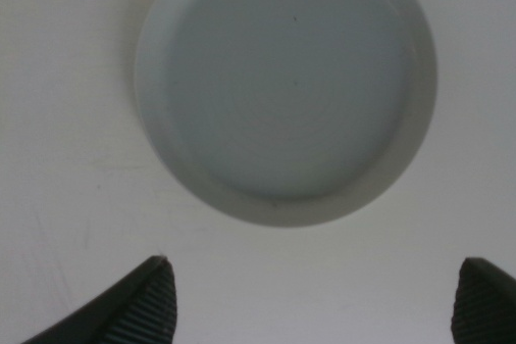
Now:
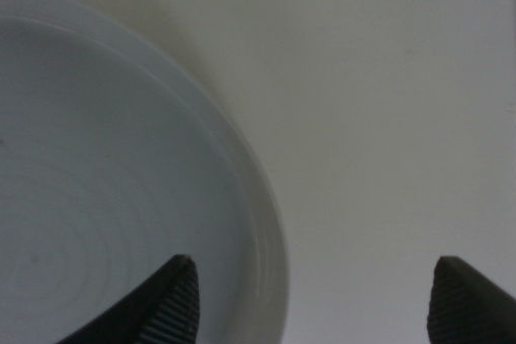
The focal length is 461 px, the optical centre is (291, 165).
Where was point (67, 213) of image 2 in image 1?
[324, 64]
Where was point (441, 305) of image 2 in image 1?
on the gripper
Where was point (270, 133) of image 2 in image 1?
[438, 32]
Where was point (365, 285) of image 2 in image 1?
[484, 126]
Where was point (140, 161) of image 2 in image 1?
[368, 40]
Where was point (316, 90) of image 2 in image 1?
[464, 13]
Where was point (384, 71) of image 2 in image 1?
[499, 8]
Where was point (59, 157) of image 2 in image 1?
[327, 34]
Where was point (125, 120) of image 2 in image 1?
[366, 18]
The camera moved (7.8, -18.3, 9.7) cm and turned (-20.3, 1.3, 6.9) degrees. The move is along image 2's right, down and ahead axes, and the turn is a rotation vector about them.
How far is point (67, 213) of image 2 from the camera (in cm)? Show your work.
Match in image 1: (324, 64)
Lens distortion: small
Corrected for the turn = (324, 64) rotated by (20.3, -1.3, -6.9) degrees = (293, -133)
Parallax in y = -133 − 213 = -346 px
Pixels from centre = -133 − 165 = -298 px
Depth = (focal length × move down − pixels from centre × move ahead) / parallax = (461 × (-18.3) − (-298) × 9.7) / (-346) = (-8436.3 − (-2890.6)) / (-346) = -5545.7 / (-346) = 16.0 cm
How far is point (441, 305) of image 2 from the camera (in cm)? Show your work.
Match in image 1: it moves with the camera, so can't triangulate
Estimated depth ≈ 11.2 cm
